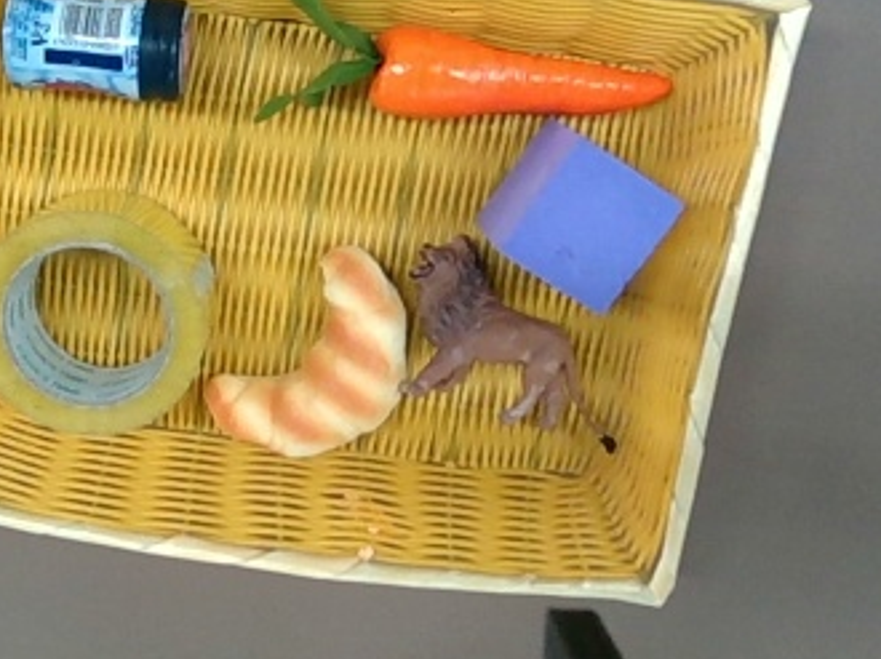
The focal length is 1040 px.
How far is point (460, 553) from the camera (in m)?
0.499
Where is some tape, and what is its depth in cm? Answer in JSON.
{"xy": [54, 388], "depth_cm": 49.4}
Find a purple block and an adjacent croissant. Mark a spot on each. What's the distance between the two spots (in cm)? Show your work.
Purple block: at (575, 214), depth ≈ 45.9 cm
Adjacent croissant: at (340, 398), depth ≈ 50.4 cm
Offset in the image plane ≈ 13.6 cm
Depth offset = 50.4 - 45.9 = 4.5 cm
Total distance = √(offset in the image plane² + depth offset²) = √(13.6² + 4.5²) = 14.3 cm
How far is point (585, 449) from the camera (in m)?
0.536
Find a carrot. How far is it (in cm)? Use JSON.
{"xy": [428, 73], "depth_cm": 46.5}
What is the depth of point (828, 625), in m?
0.559
